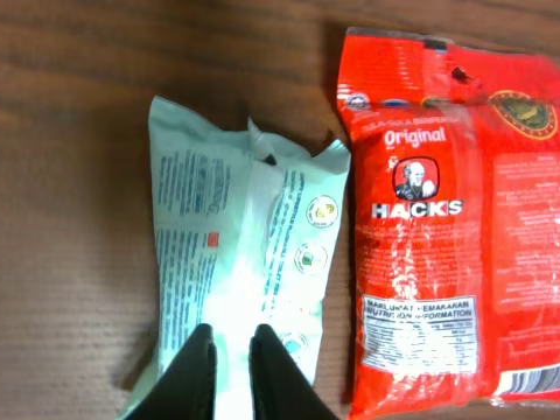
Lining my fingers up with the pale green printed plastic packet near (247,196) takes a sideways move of 0.7 centimeters right.
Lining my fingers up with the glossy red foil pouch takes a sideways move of 9.2 centimeters right.
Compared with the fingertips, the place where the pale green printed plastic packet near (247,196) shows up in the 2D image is higher.
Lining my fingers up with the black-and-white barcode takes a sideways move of 13.7 centimeters right.
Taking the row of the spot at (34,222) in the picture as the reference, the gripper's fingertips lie below it.
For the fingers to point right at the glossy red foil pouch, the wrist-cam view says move up.
